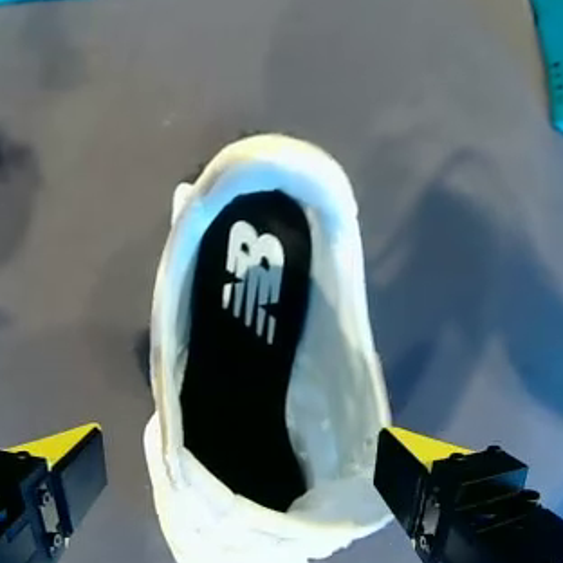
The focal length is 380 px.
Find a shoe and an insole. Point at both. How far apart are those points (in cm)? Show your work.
Shoe: pixel (271, 396), depth ≈ 19.8 cm
Insole: pixel (249, 284), depth ≈ 19.1 cm
Gap in the image plane ≈ 6.1 cm
Depth gap = 19.8 - 19.1 = 0.7 cm
Distance = √(gap in the image plane² + depth gap²) = √(6.1² + 0.7²) = 6.1 cm
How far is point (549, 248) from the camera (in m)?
0.250
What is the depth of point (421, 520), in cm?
7.7
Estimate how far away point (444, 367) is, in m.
0.249
